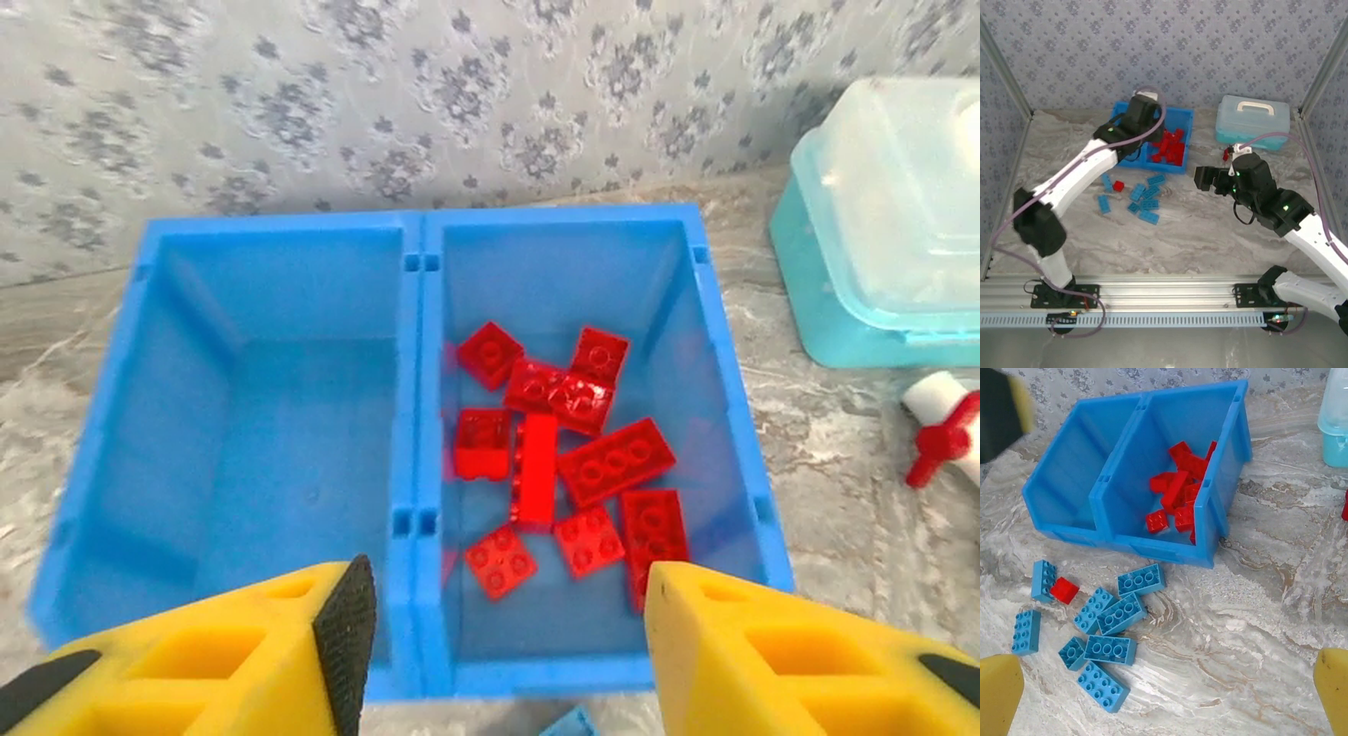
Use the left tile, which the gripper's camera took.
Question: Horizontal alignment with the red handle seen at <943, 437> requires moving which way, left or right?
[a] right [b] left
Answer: a

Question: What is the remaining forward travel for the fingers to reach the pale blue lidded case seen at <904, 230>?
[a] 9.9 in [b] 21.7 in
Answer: a

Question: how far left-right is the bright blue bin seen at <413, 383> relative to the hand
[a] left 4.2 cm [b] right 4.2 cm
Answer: a

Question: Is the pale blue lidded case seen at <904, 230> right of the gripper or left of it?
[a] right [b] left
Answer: a

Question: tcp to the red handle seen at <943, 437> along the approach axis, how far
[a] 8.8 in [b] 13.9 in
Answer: a

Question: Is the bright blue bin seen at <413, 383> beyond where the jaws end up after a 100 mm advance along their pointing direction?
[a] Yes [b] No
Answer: a

